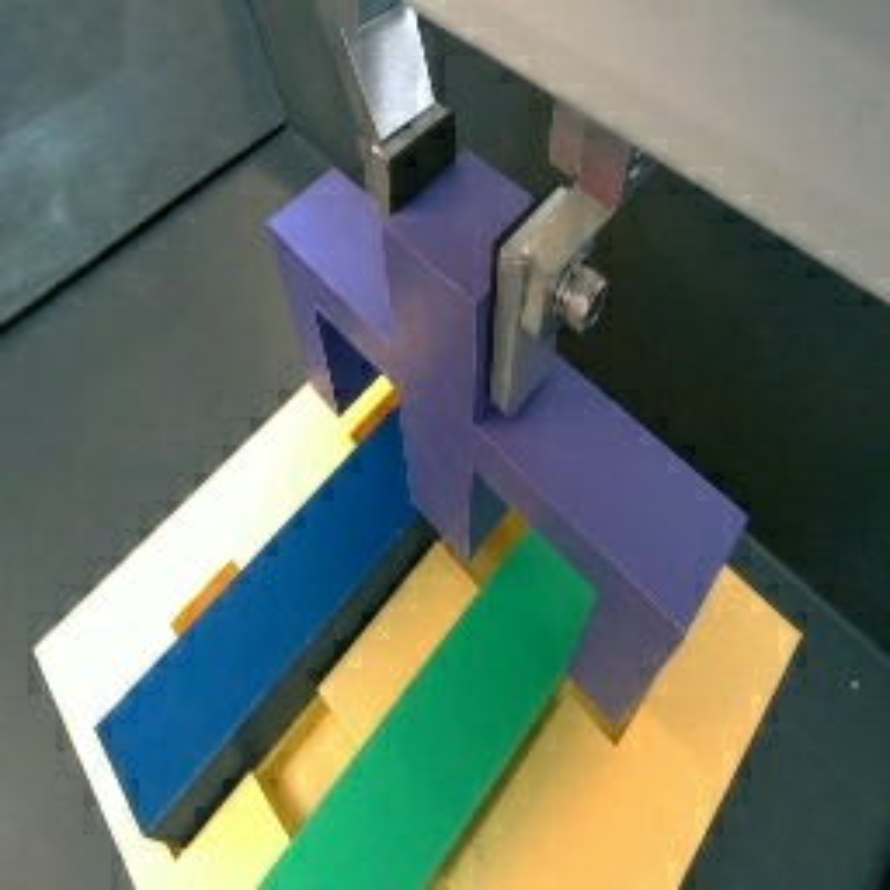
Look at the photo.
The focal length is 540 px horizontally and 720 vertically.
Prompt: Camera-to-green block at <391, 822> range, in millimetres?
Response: 175

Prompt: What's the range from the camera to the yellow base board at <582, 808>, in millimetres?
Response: 198

